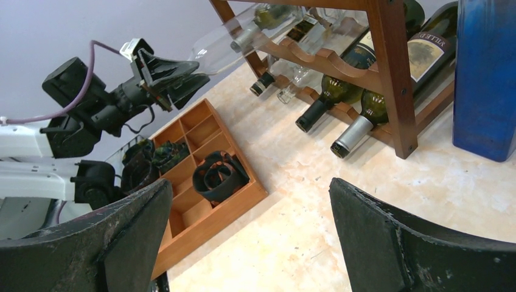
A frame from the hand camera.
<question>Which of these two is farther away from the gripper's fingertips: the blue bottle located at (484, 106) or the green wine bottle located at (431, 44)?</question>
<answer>the green wine bottle</answer>
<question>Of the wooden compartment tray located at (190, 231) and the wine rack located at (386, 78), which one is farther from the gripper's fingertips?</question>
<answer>the wooden compartment tray</answer>
